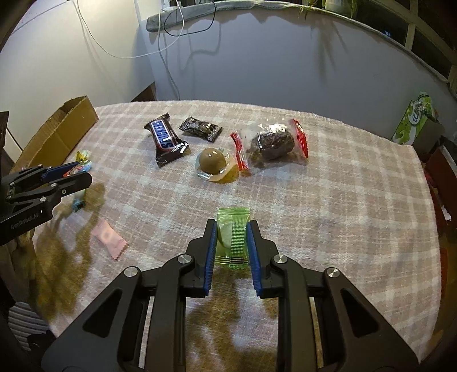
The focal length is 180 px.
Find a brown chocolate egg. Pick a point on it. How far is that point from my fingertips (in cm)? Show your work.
Where the fingertips would meet: pixel (230, 229), depth ≈ 12.9 cm
Brown chocolate egg: pixel (211, 160), depth ≈ 17.5 cm
Forward = object depth − fingertip depth = 17.5 − 12.9 = 4.6 cm
Right of the fingertips ≈ -1.9 cm
Down from the fingertips ≈ -5.6 cm
Straight-line distance = √(forward² + right² + down²) = √(4.6² + (-1.9)² + (-5.6)²) = 7.5 cm
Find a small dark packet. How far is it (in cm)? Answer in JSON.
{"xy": [170, 147], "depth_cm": 19.1}
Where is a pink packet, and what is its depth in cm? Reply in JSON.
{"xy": [105, 234], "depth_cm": 14.2}
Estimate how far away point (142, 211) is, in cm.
16.0
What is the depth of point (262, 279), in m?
0.07
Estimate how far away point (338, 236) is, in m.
0.13
